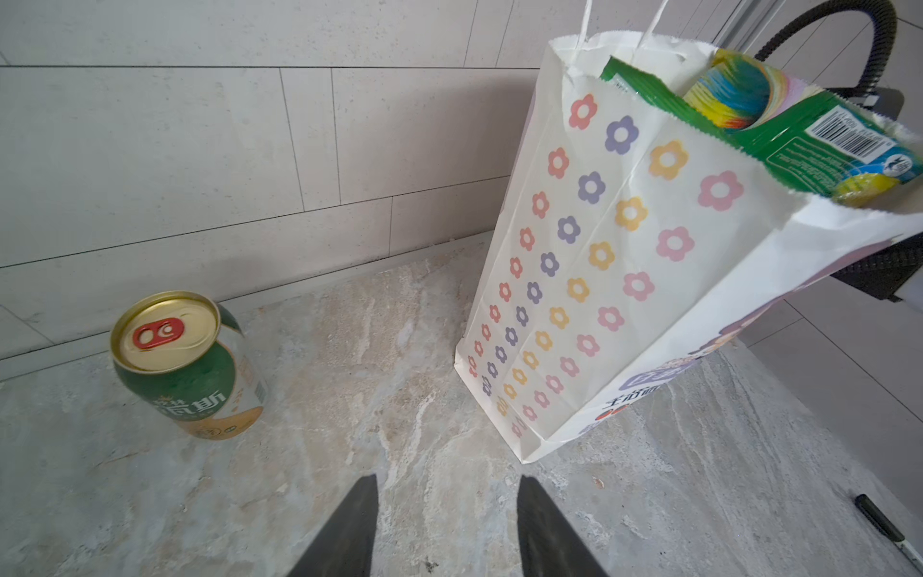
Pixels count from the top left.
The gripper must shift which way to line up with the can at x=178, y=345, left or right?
Left!
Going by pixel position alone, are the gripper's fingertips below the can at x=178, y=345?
Yes.
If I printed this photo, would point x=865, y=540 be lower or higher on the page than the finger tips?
In the photo, point x=865, y=540 appears lower than the finger tips.
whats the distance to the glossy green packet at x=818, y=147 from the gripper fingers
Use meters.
About 0.261m from the glossy green packet at x=818, y=147.
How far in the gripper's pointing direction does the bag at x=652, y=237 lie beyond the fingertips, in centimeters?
Still 7.0cm.
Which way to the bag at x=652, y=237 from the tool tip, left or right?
Right, as far as I can tell.
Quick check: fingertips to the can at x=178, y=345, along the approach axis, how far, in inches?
4.1in.
